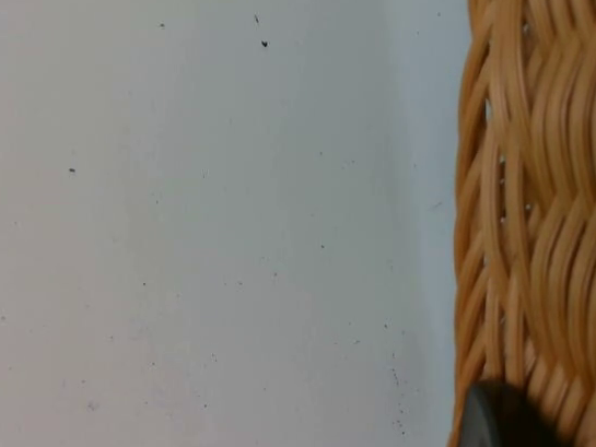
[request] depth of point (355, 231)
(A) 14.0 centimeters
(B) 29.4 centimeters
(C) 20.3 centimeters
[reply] (B) 29.4 centimeters
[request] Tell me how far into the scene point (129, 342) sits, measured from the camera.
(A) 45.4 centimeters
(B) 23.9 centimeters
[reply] (B) 23.9 centimeters
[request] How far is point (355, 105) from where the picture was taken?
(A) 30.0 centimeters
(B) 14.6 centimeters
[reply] (A) 30.0 centimeters
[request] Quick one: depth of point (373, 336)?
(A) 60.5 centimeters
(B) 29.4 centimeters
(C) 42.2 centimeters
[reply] (B) 29.4 centimeters
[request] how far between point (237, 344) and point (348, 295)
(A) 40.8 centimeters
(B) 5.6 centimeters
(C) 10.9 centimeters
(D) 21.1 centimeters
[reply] (B) 5.6 centimeters
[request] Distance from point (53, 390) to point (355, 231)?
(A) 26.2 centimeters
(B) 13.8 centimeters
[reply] (B) 13.8 centimeters
